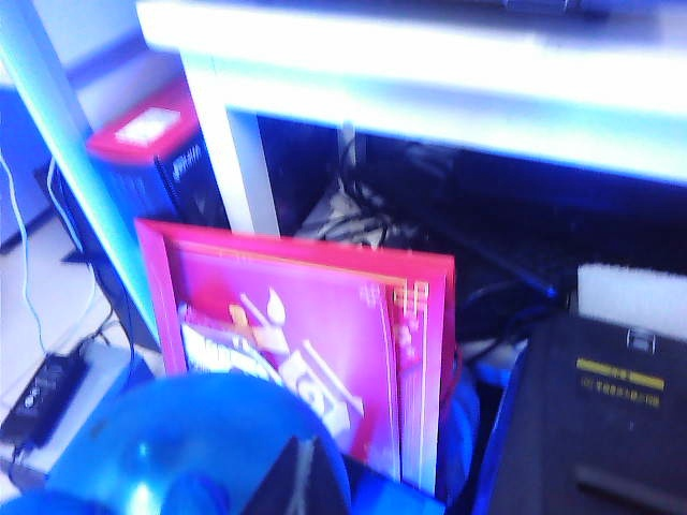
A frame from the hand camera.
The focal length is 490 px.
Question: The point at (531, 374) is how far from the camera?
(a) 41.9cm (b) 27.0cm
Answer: a

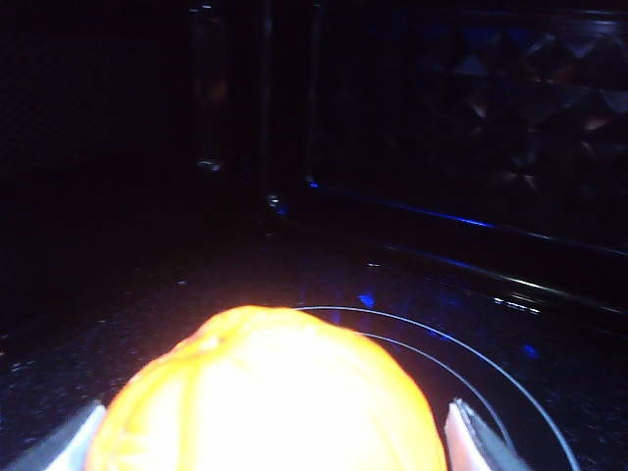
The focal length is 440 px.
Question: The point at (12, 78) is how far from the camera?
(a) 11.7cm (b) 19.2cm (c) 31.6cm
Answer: b

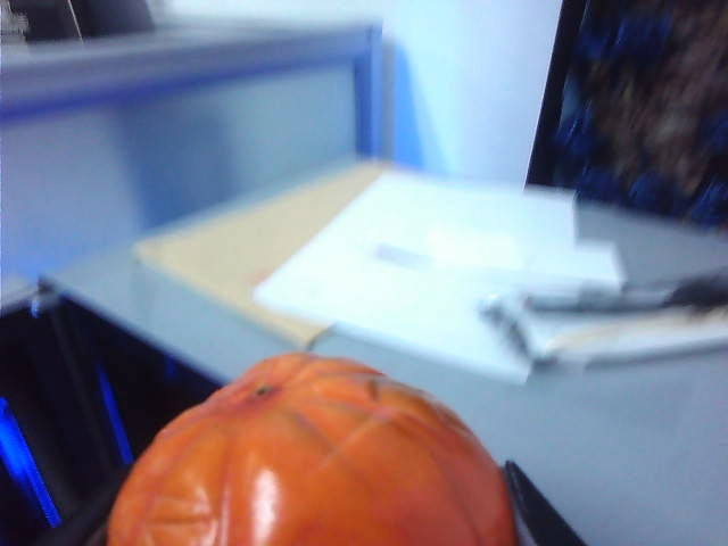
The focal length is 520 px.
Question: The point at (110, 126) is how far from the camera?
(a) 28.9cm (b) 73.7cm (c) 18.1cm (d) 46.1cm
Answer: d

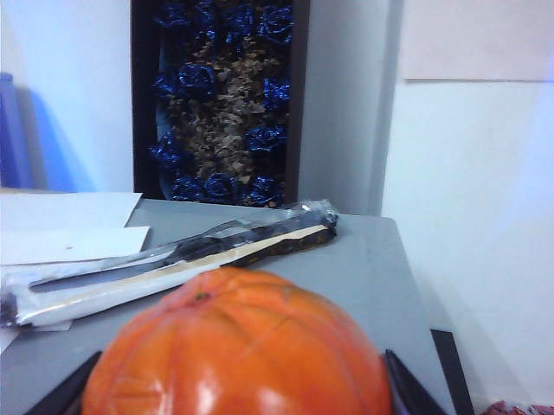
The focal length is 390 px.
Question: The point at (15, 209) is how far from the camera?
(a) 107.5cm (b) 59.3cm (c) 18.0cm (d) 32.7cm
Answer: d

